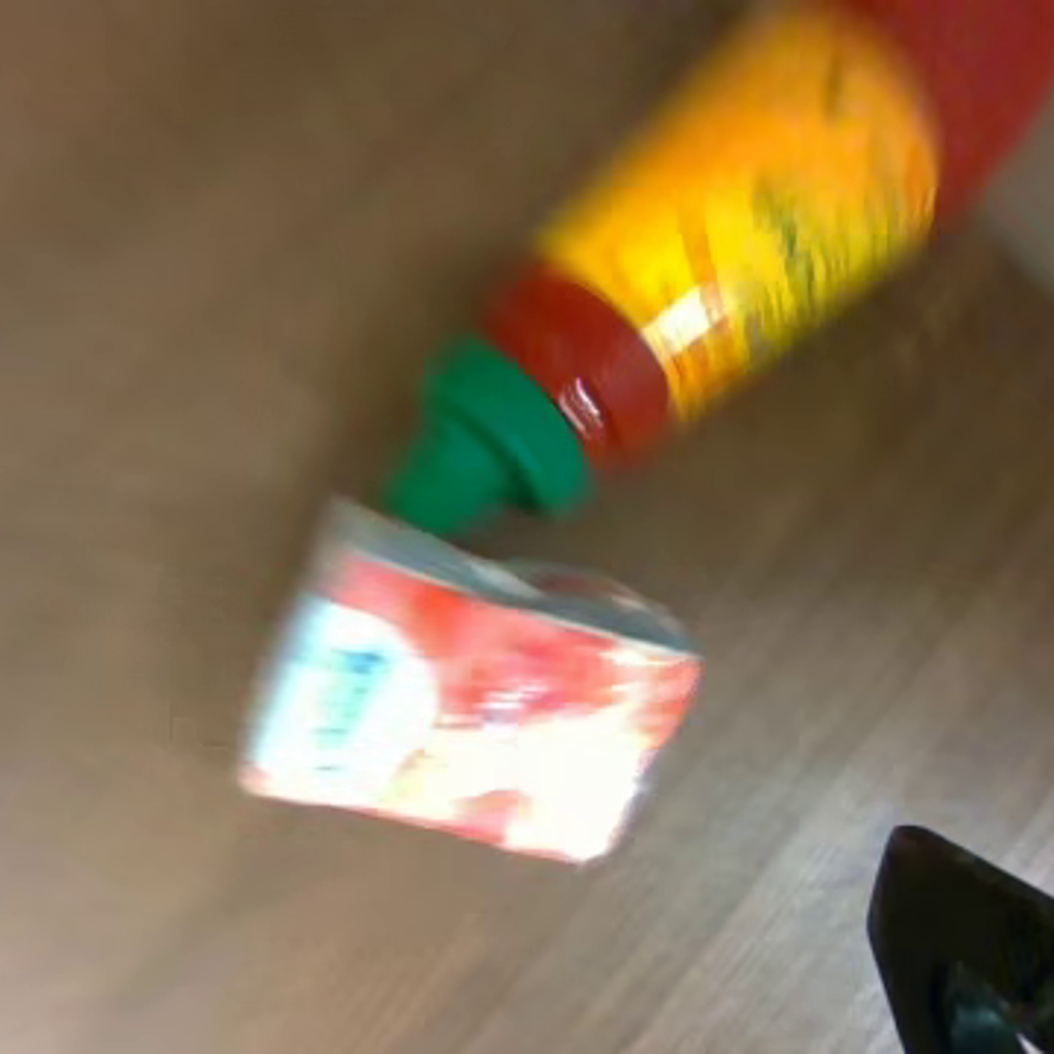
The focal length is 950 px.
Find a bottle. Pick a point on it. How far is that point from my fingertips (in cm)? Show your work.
Where the fingertips would meet: at (413, 873), depth ≈ 9.5 cm
Bottle: at (830, 136), depth ≈ 18.0 cm
Forward = object depth - fingertip depth = 18.0 - 9.5 = 8.5 cm
Right of the fingertips ≈ 7.9 cm
Down from the fingertips ≈ -10.9 cm
Distance = √(forward² + right² + down²) = √(8.5² + 7.9² + (-10.9)²) = 15.9 cm
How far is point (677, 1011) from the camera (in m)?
0.211
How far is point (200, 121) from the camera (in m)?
0.217
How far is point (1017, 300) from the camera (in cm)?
25.7
